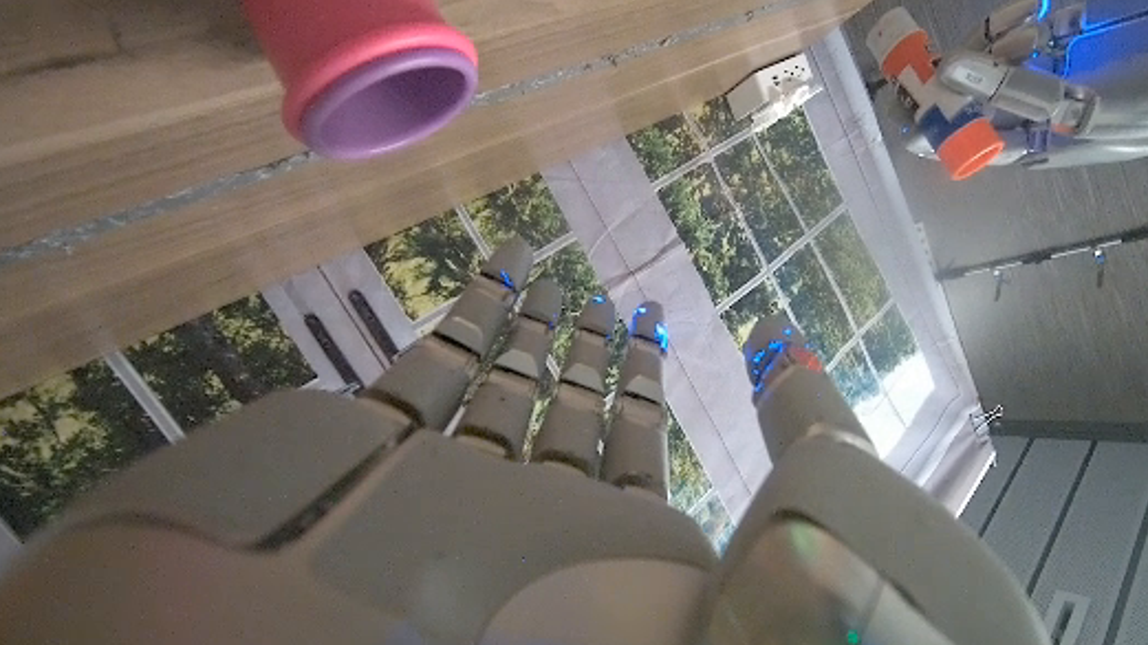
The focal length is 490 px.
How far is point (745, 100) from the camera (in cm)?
79.9
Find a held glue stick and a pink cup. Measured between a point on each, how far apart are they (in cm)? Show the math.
Held glue stick: at (968, 141), depth ≈ 27.1 cm
Pink cup: at (347, 56), depth ≈ 14.7 cm
Offset across the image ≈ 26.8 cm
Depth offset = 27.1 − 14.7 = 12.4 cm
Distance = √(offset across the image² + depth offset²) = √(26.8² + 12.4²) = 29.5 cm
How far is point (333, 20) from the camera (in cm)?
14.8
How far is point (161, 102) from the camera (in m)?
0.190
